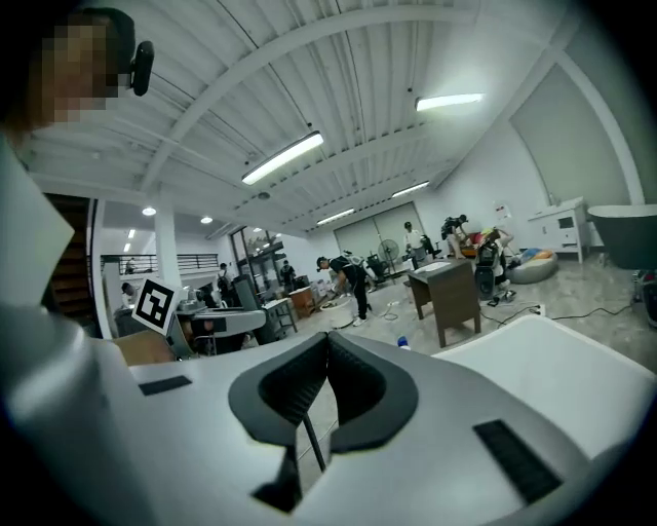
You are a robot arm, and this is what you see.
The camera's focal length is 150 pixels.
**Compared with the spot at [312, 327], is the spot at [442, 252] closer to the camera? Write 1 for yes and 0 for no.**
0

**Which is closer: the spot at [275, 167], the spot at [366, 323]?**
the spot at [275, 167]

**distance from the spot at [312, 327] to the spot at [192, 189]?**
approx. 11 ft

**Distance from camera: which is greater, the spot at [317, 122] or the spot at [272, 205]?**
the spot at [272, 205]

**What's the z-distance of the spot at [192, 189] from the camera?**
approx. 6 ft

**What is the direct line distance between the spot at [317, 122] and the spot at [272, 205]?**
approx. 7 ft

